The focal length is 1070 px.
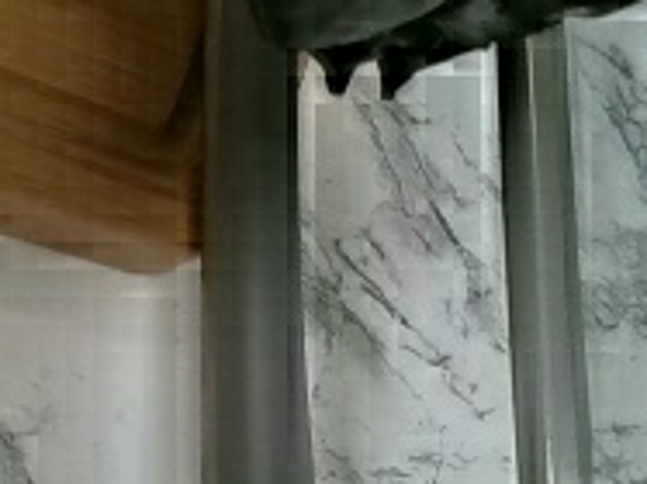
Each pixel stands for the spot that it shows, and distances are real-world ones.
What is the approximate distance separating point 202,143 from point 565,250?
0.073 metres

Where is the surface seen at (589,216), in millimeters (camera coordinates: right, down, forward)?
(69, -7, 291)

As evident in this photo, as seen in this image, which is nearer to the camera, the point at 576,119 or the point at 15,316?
the point at 15,316

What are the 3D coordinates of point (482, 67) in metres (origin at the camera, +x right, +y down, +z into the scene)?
(0.041, -0.046, 0.290)

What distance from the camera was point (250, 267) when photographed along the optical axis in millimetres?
189

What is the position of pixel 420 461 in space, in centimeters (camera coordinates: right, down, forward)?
(2.2, 5.0, 24.7)

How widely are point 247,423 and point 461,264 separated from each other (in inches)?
4.14

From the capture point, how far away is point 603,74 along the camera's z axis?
1.007 ft

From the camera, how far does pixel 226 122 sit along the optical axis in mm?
200

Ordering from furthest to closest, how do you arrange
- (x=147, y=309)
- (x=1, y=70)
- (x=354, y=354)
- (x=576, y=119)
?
(x=576, y=119), (x=354, y=354), (x=147, y=309), (x=1, y=70)

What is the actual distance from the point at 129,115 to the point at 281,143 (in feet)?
0.095

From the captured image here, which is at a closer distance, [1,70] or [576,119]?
[1,70]

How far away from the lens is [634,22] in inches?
12.62

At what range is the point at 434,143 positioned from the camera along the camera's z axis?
0.273 meters

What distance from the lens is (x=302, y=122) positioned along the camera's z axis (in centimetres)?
25.0

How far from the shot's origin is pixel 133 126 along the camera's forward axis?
0.650 feet

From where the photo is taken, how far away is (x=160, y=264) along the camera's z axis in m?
0.207

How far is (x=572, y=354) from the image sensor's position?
0.540ft

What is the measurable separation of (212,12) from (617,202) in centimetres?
13.8

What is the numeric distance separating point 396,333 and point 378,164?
0.135 feet

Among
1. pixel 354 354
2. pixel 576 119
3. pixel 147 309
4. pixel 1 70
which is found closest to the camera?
pixel 1 70

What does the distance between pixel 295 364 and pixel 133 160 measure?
0.049m
